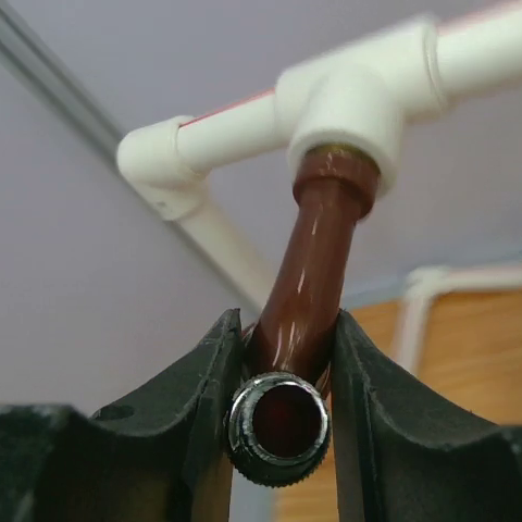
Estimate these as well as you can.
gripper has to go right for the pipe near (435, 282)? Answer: Yes.
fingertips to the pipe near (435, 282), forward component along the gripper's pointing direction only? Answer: ~0.258 metres.
